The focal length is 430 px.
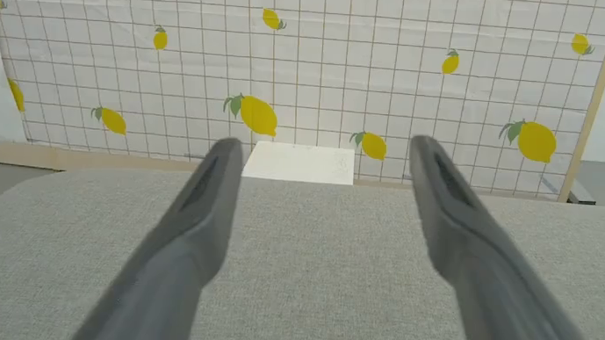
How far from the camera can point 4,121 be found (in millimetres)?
1049

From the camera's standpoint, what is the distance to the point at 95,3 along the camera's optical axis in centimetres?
86.6

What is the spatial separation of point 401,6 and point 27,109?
89.4 centimetres

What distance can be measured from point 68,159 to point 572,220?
3.564 feet

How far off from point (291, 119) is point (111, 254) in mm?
650

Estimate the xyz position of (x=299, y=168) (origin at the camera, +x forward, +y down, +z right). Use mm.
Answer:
(902, -6, -6)

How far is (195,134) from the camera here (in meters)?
1.00

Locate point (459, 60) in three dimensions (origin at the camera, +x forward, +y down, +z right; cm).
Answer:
(83.7, -21.8, 31.1)

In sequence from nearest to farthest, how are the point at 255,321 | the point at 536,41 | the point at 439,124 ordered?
the point at 255,321 < the point at 536,41 < the point at 439,124

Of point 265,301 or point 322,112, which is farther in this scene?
point 322,112

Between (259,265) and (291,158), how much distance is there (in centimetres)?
61.5

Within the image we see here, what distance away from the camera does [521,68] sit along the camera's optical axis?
829mm

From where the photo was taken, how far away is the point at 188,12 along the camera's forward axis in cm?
85.4

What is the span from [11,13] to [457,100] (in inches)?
38.19

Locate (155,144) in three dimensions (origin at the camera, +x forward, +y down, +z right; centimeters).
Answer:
(103.0, -6.2, -34.8)

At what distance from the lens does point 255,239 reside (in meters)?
0.35

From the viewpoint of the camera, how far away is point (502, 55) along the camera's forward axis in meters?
0.82

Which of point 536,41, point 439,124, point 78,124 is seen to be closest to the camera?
point 536,41

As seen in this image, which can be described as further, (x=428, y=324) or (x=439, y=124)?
(x=439, y=124)

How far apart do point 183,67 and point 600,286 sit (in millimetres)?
824

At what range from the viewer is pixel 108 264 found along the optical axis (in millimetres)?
326

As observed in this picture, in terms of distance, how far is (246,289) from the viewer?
1.000 ft

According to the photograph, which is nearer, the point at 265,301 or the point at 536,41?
the point at 265,301
